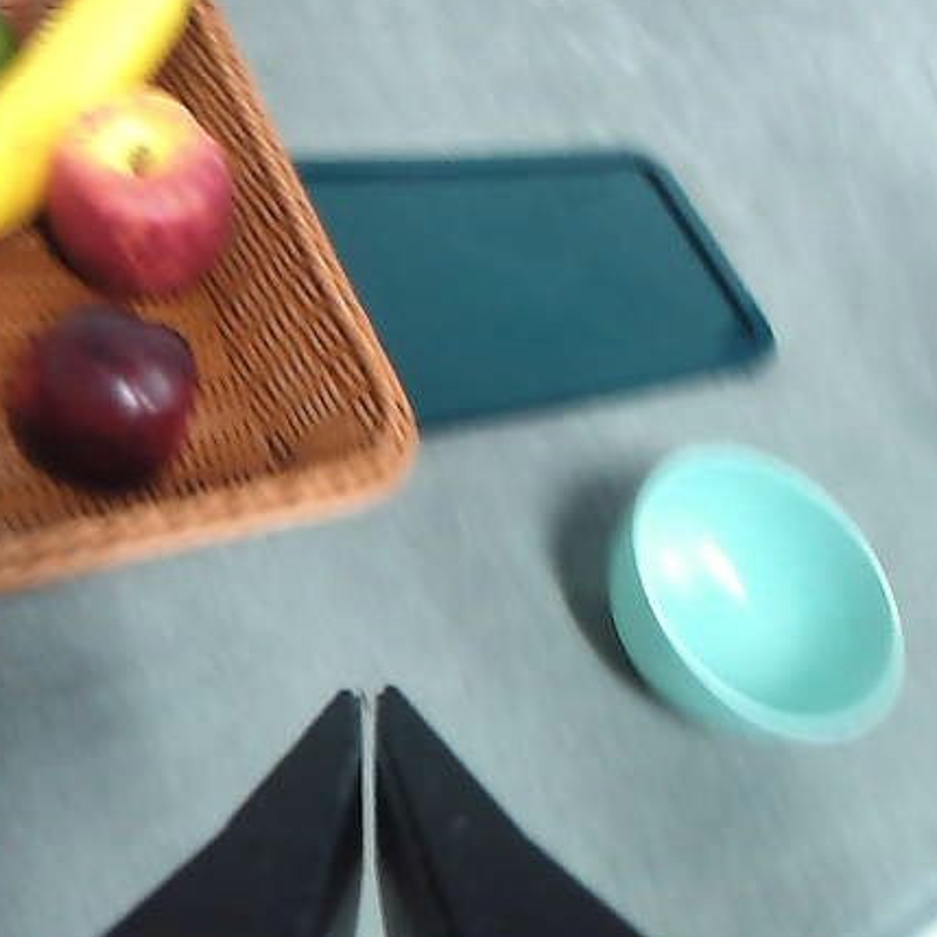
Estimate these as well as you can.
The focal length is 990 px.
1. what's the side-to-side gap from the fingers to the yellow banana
13.7 cm to the left
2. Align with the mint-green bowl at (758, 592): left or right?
right
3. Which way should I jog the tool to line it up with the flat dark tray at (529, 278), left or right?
right
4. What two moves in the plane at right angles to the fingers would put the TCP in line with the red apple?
8.4 cm to the left; 4.3 cm up
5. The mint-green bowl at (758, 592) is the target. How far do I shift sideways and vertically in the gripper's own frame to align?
17.6 cm to the right; 13.6 cm down
